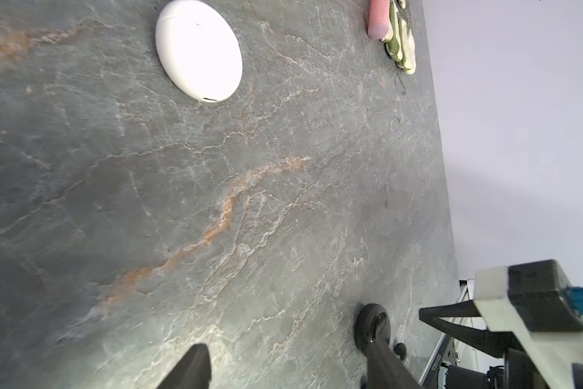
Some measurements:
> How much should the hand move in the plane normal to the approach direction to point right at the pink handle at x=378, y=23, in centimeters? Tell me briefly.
Shift 12.3 cm to the right and 13.5 cm up.
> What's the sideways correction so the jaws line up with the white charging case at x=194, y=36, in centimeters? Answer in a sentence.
I need to move sideways to line up with the white charging case at x=194, y=36, and the move is 4.6 cm to the left.
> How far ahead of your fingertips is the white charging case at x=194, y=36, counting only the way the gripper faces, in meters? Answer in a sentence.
The along-axis distance from the fingertips to the white charging case at x=194, y=36 works out to 0.099 m.
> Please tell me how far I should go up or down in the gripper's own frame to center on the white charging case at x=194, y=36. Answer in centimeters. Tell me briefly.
It's 10.2 cm up in the gripper's frame.
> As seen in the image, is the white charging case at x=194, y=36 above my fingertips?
Yes.
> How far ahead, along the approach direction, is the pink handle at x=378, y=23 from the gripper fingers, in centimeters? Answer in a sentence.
The gripper's remaining advance to be level with the pink handle at x=378, y=23 is 33.4 cm.
